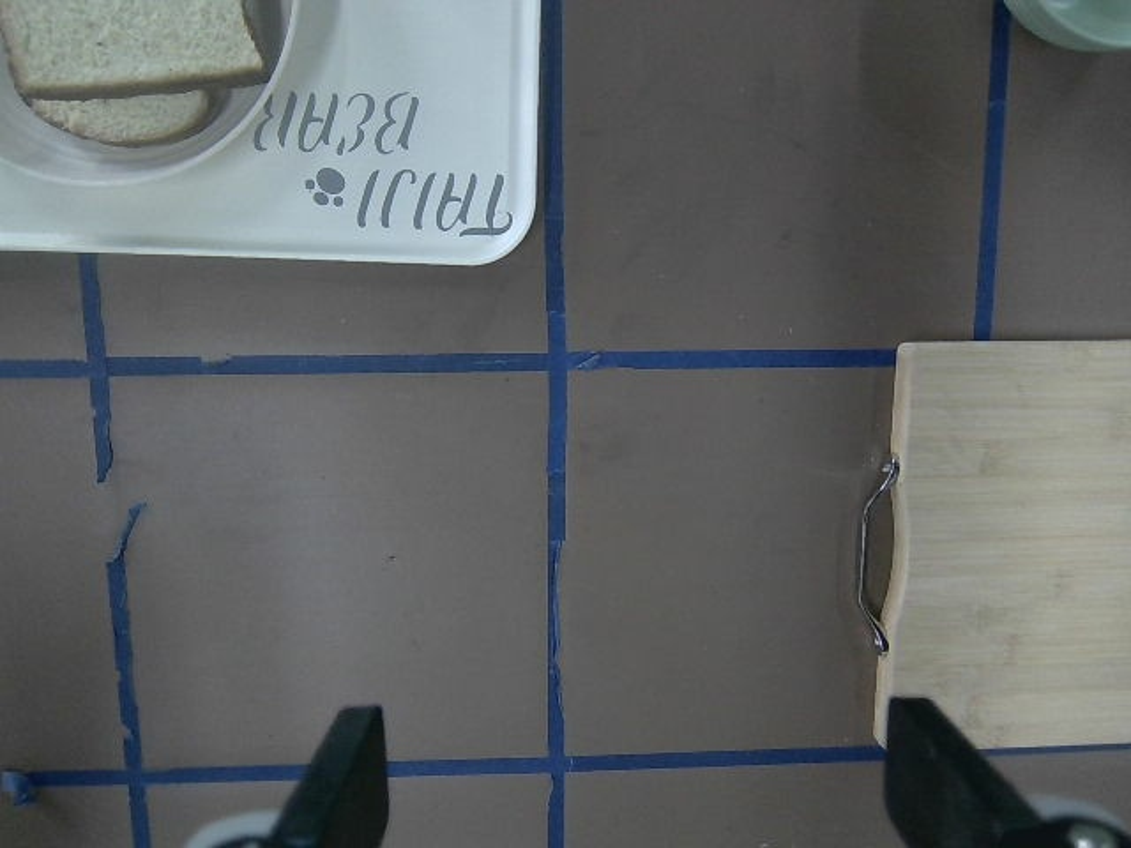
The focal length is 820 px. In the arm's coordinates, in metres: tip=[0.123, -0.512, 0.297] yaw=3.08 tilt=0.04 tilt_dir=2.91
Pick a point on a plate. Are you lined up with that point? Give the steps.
Plate: pixel (45, 151)
Going straight down, the gripper lands at: (570, 475)
Error right in the picture ≈ -0.267 m
Error up in the picture ≈ 0.176 m
Picture right, in the arm's axes = (cos(yaw), sin(yaw)) = (cos(3.08), sin(3.08)) = (-0.998, 0.062)
Picture up, in the arm's axes = (-sin(yaw), cos(yaw)) = (-0.062, -0.998)
Move = error right × picture right + error up × picture up = -0.267 × (-0.998, 0.062) + 0.176 × (-0.062, -0.998) = (0.256, -0.192) m
New position = tip + move = (0.123, -0.512) + (0.256, -0.192) = (0.379, -0.704) m
Distance to move = √(0.256² + (-0.192)²) = 0.320 m
Lined up (within 0.02 m)? 0.320 ≥ 0.02, so no
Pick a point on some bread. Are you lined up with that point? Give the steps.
Bread: pixel (147, 119)
Going straight down, the gripper lands at: (570, 475)
Error right in the picture ≈ -0.203 m
Error up in the picture ≈ 0.185 m
Picture right, in the arm's axes = (cos(yaw), sin(yaw)) = (cos(3.08), sin(3.08)) = (-0.998, 0.062)
Picture up, in the arm's axes = (-sin(yaw), cos(yaw)) = (-0.062, -0.998)
Move = error right × picture right + error up × picture up = -0.203 × (-0.998, 0.062) + 0.185 × (-0.062, -0.998) = (0.191, -0.197) m
New position = tip + move = (0.123, -0.512) + (0.191, -0.197) = (0.314, -0.709) m
Distance to move = √(0.191² + (-0.197)²) = 0.274 m
Lined up (within 0.02 m)? 0.274 ≥ 0.02, so no
